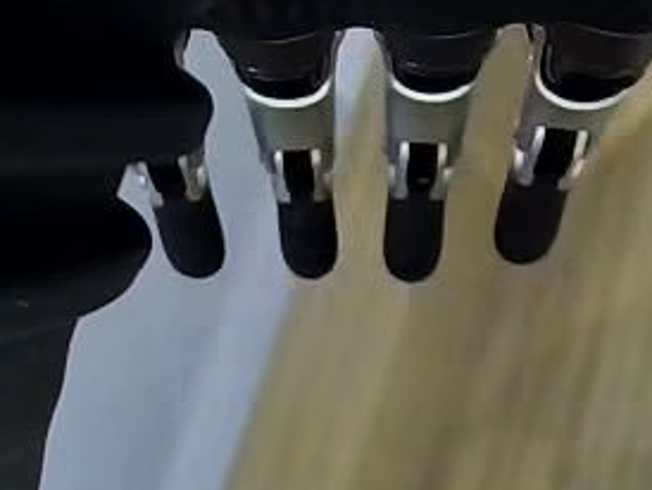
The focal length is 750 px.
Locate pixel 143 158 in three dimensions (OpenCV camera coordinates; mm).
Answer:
(-14, -6, 62)

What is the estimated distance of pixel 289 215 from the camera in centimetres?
17.2

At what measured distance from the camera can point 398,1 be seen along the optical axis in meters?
0.08

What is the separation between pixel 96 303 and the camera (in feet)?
0.21

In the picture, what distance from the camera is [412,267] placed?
168 millimetres

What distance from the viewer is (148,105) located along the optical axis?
0.06 metres

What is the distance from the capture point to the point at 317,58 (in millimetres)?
134

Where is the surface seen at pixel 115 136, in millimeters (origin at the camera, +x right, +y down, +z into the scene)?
(-15, -8, 59)

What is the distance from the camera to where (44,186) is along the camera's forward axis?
0.06m

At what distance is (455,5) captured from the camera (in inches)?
3.11

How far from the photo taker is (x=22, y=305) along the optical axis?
58 millimetres
